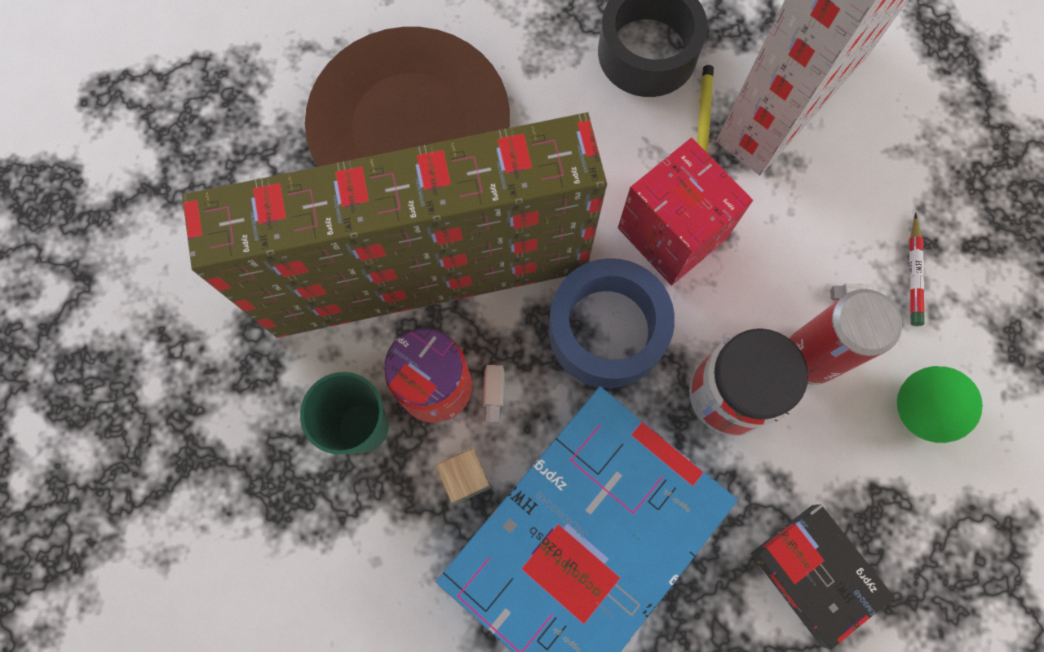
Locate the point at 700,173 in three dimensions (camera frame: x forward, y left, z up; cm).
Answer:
(70.6, -15.1, 12.9)

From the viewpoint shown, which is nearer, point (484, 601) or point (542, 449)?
point (484, 601)

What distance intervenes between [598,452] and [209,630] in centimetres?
36.5

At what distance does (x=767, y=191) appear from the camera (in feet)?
2.651

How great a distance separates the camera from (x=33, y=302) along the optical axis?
782mm

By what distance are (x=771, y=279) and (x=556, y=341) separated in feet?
0.729

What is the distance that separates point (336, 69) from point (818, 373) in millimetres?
538

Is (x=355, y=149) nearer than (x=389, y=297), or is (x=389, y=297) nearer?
(x=389, y=297)

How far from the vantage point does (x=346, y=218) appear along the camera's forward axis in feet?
1.910

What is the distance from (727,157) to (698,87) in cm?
8.0

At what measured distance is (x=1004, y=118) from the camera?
826 mm

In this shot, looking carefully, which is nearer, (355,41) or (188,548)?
(188,548)

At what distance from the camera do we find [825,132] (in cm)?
82.3

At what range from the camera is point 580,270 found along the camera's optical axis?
739mm

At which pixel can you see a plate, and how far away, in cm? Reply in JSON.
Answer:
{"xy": [402, 95], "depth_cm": 82.9}

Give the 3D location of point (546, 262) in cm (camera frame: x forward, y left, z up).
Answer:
(73.3, -2.2, 5.6)

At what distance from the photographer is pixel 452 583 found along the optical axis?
0.666 m

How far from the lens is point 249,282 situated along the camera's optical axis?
621mm

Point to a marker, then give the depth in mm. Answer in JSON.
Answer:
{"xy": [917, 275], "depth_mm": 775}
